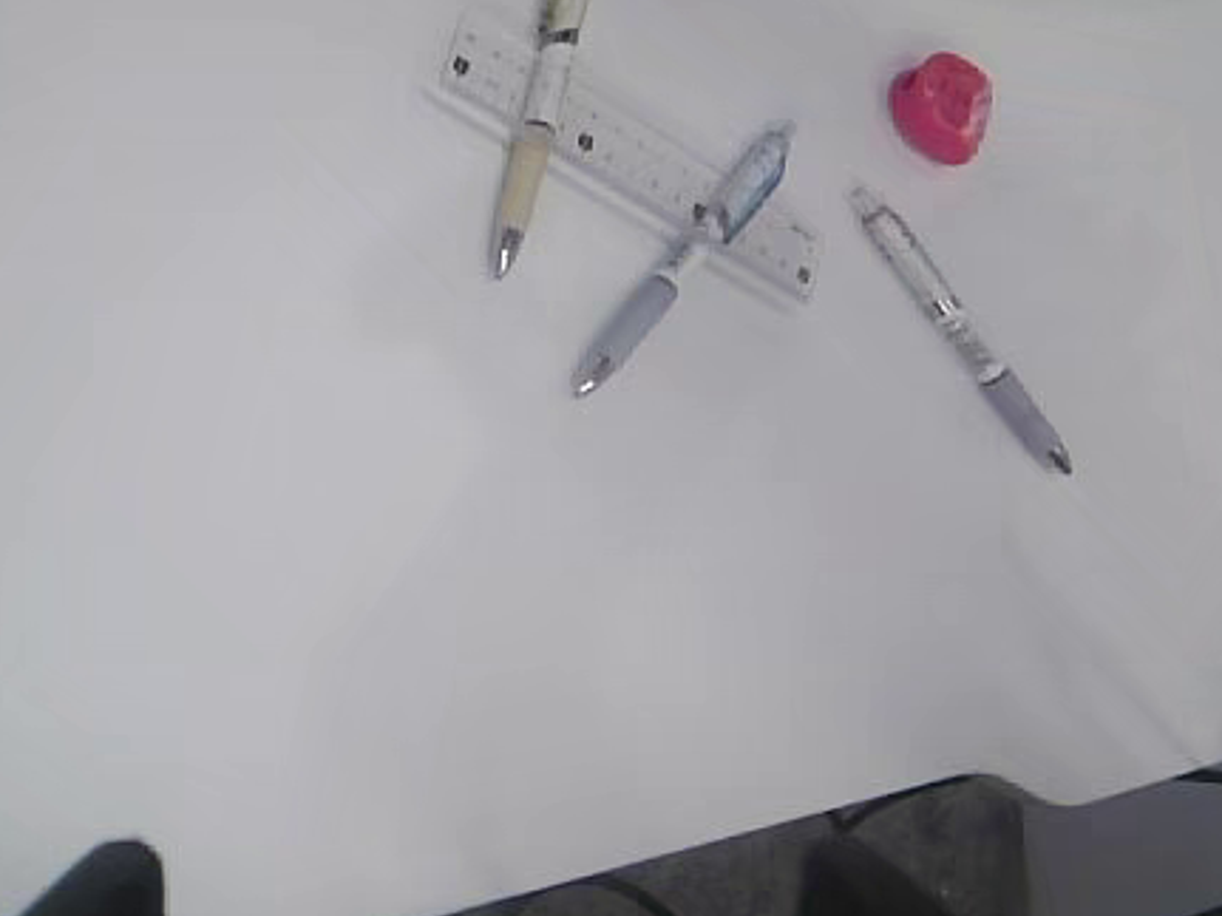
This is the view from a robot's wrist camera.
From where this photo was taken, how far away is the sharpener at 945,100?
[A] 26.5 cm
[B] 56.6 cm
B
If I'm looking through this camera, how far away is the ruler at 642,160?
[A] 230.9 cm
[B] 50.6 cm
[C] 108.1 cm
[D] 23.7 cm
B
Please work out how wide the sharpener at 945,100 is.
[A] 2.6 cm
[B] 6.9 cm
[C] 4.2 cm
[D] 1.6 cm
C
